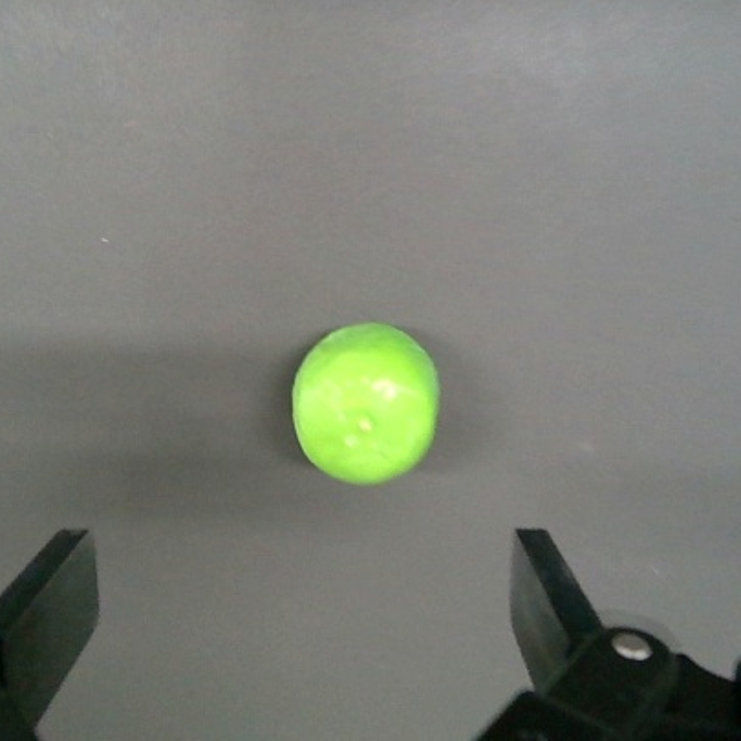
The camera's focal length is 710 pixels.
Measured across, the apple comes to 71 millimetres.
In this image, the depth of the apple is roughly 330 millimetres.
